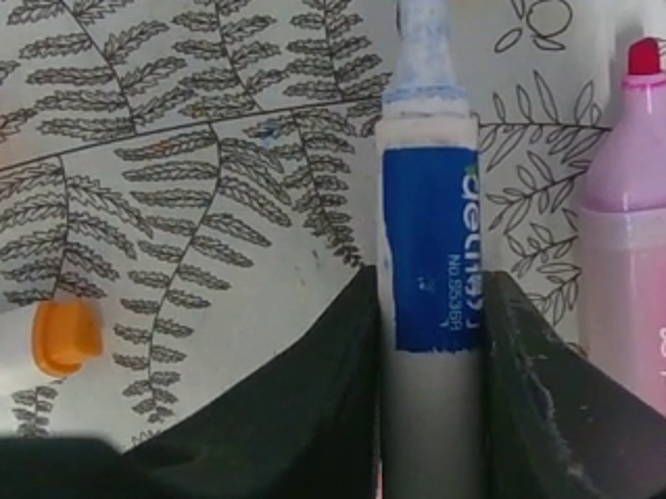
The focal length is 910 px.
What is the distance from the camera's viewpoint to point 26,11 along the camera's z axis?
0.470ft

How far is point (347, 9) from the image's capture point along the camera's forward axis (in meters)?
0.140

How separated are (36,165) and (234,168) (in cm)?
3.2

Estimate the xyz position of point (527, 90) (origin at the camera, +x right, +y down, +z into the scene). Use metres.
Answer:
(0.031, -0.026, 0.142)

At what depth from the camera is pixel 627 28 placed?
0.138m

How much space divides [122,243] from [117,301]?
0.41 inches

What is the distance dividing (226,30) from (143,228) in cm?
3.6

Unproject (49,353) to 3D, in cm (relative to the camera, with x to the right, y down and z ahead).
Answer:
(-4.4, 1.6, 14.9)

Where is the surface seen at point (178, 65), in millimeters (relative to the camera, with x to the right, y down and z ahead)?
(-24, -29, 144)

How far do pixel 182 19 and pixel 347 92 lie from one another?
2.8 centimetres

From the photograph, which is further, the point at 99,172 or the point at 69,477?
the point at 99,172

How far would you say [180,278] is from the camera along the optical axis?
0.510 feet

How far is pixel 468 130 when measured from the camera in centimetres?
12.6

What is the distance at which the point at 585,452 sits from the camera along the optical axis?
0.077m

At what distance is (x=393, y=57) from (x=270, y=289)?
0.144 feet

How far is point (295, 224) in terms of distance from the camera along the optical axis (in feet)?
0.496

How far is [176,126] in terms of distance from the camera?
147 millimetres

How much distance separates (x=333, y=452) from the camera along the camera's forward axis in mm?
90

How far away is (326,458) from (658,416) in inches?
1.27

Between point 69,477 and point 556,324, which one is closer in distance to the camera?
point 69,477
